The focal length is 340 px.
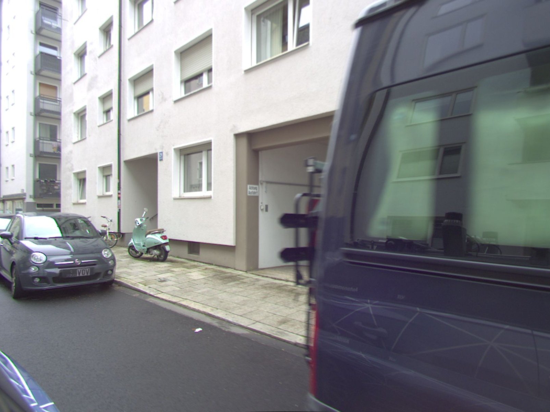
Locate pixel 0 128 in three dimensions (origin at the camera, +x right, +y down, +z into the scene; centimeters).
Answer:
(-2283, -632, 2968)

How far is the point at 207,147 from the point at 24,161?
70.6 feet

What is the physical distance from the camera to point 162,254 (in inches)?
363

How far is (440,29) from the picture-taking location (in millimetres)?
1131

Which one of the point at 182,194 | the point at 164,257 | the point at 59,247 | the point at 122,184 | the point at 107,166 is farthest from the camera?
the point at 107,166

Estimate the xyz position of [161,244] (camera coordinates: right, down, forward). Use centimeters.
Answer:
(-295, 99, 912)

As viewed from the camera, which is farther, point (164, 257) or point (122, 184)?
point (122, 184)

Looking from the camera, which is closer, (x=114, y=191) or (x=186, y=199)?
(x=186, y=199)

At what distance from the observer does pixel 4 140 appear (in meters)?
28.9

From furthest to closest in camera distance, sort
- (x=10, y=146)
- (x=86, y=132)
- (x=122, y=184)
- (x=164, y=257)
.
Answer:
(x=10, y=146) → (x=86, y=132) → (x=122, y=184) → (x=164, y=257)

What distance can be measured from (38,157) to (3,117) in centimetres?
906

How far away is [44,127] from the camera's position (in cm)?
2517

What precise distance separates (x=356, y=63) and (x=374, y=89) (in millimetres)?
217

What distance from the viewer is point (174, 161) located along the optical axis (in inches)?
401

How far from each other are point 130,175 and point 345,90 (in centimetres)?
1290

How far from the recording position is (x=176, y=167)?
1023 cm

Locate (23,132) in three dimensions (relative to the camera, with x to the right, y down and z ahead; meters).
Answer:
(-17.52, -4.96, 24.73)

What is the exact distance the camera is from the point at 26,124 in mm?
24121

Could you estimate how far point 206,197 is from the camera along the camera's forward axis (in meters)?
9.38

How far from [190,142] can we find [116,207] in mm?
5451

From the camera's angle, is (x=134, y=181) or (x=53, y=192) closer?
(x=134, y=181)

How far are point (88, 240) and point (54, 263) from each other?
92 centimetres

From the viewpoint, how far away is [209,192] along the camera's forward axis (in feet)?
30.3
